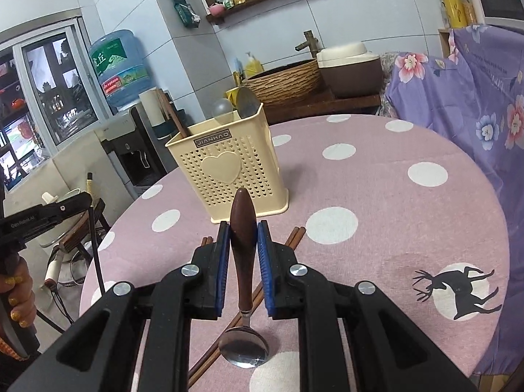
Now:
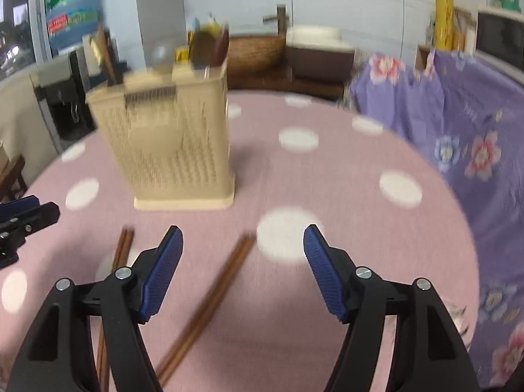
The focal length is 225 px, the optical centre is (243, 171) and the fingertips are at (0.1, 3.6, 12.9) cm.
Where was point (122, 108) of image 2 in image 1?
[194, 148]
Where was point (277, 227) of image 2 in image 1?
[322, 221]
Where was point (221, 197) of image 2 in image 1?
[278, 206]
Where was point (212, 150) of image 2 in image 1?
[264, 171]
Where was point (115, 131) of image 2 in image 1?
[190, 166]
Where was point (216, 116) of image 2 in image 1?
[261, 144]
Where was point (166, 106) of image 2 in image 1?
[225, 142]
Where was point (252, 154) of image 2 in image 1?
[303, 170]
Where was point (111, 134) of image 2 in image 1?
[188, 169]
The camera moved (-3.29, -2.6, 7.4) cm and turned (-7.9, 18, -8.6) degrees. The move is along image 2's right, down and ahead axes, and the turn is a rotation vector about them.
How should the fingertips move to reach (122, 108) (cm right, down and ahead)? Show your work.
Match in image 1: (194, 148)
Lens distortion: too large to triangulate
Estimated depth ≈ 18.2 cm
Right of the camera ≈ -11.3 cm
Down from the camera ≈ -5.8 cm
From the fingertips = (right, down, depth) - fingertips = (-11.3, -5.8, 18.2) - (0.1, 3.6, 12.9) = (-11.4, -9.4, 5.3) cm
Would the fingertips close on that exact spot? no
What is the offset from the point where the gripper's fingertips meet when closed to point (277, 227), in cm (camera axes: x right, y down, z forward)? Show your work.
Match in image 1: (322, 221)
Lens distortion: too large to triangulate
Estimated depth ≈ 23.4 cm
Right of the camera ≈ 3.7 cm
Down from the camera ≈ 6.1 cm
From the fingertips = (right, down, depth) - fingertips = (3.7, 6.1, 23.4) - (0.1, 3.6, 12.9) = (3.6, 2.5, 10.5) cm
Would the fingertips close on that exact spot? no
